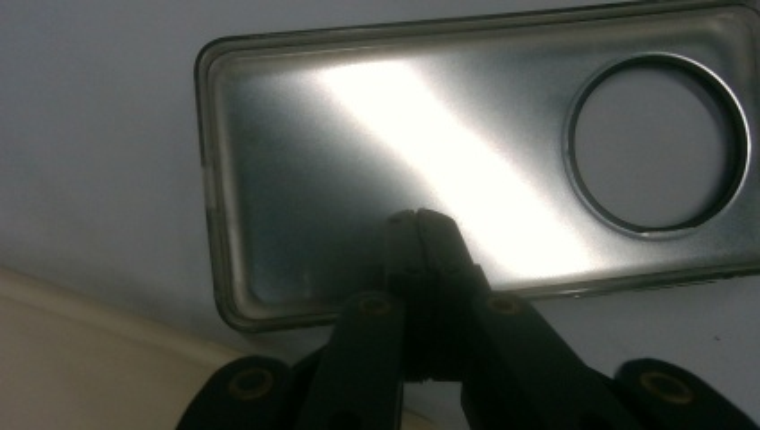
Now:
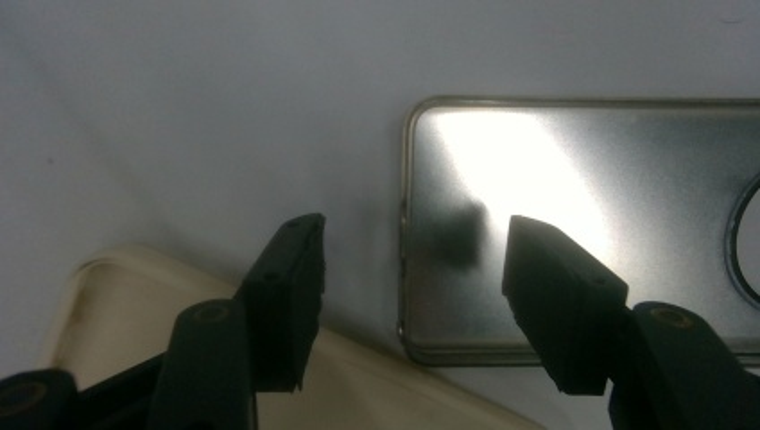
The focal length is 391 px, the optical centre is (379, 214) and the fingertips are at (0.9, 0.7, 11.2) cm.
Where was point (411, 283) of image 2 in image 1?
[221, 236]
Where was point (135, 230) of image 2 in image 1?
out of view
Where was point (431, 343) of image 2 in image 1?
[259, 307]
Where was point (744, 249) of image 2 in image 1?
[585, 166]
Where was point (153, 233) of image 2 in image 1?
out of view
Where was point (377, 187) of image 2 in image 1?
[187, 151]
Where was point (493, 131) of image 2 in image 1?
[305, 75]
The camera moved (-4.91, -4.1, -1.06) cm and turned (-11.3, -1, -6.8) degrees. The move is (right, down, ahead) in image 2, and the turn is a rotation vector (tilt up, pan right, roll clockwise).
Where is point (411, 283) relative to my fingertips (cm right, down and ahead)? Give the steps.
Match in image 1: (221, 236)
Lens distortion: small
Without the rotation = (221, 236) rotated by (11.3, 1, 6.8) degrees = (230, 140)
Parallax in x = 230 - 411 = -181 px
Pixels from centre = 230 - 379 = -149 px
Depth = (focal length × move right - pixels from centre × move ahead) / parallax = (391 × (-4.91) - (-149) × (-1.06)) / (-181) = (-1919.81 - 157.94) / (-181) = -2077.75 / (-181) = 11.5 cm
Right of the camera = (x - centre x) × depth / focal length = (411 - 379) × 11.5 / 391 = 0.9 cm
Down from the camera = (y - centre y) × depth / focal length = (283 - 214) × 11.5 / 391 = 2.0 cm
From the fingertips = (right, down, depth) - fingertips = (0.9, 2.0, 11.5) - (0.9, 0.7, 11.2) = (0.0, 1.3, 0.3) cm
Is that point where the fingertips would close? maybe
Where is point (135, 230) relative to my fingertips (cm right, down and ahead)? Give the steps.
Match in image 1: out of view, so can't triangulate
Estimated depth ≈ 12.1 cm
Right of the camera = (x - centre x) × depth / focal length = (135 - 379) × 12.1 / 391 = -7.6 cm
Down from the camera = (y - centre y) × depth / focal length = (230 - 214) × 12.1 / 391 = 0.5 cm
From the fingertips = (right, down, depth) - fingertips = (-7.6, 0.5, 12.1) - (0.9, 0.7, 11.2) = (-8.5, -0.2, 0.9) cm
Is that point where the fingertips would close? no
